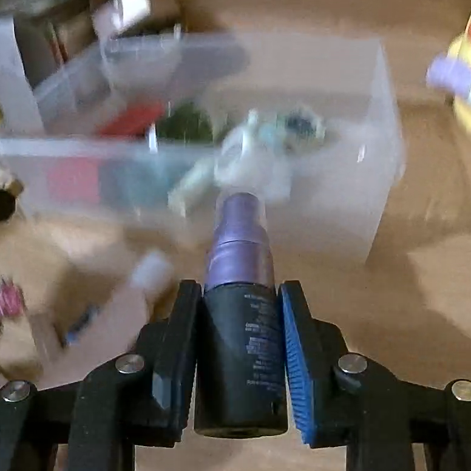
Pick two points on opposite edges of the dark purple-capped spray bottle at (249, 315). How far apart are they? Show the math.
Real size: about 2.2 cm
Edges: (203, 315), (279, 315)
Size in pixels = 279 - 203 = 76 px
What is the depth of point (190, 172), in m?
0.187
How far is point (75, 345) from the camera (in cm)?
16.6
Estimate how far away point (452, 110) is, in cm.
31.4
